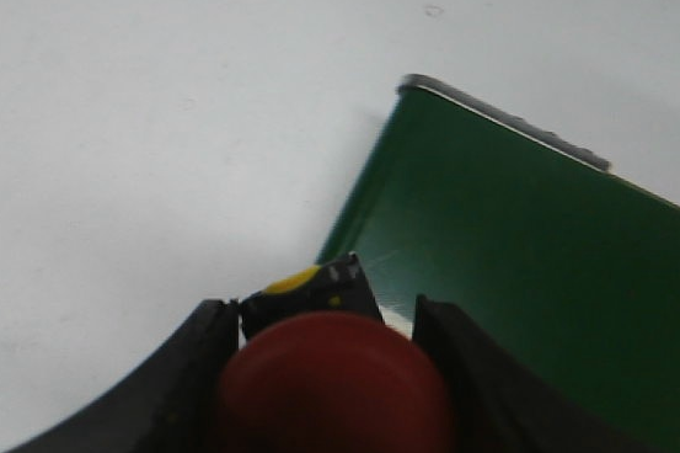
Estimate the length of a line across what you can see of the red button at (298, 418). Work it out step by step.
Actual size ≈ 3.7 cm
Opposite edges: (215, 418), (449, 418)
Size in pixels = 449 - 215 = 234 px
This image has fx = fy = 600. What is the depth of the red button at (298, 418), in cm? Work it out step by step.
Distance = focal length * actual size / size in pixels = 600 * 3.7 / 234 = 9.5 cm
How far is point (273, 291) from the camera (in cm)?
12.7
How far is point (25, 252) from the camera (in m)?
0.27
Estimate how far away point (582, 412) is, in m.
0.08
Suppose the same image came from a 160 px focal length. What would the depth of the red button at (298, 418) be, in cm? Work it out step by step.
Distance = focal length * actual size / size in pixels = 160 * 3.7 / 234 = 2.5 cm
